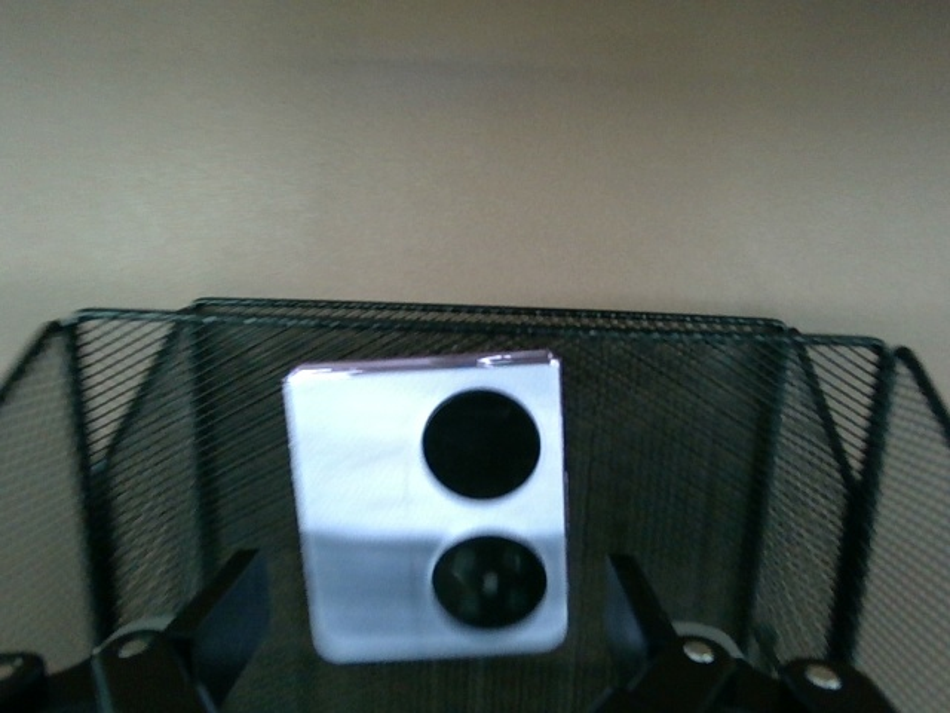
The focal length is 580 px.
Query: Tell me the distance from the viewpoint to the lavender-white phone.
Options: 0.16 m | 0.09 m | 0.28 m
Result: 0.16 m
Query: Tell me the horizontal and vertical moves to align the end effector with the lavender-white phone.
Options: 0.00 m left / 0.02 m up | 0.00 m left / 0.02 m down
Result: 0.00 m left / 0.02 m up
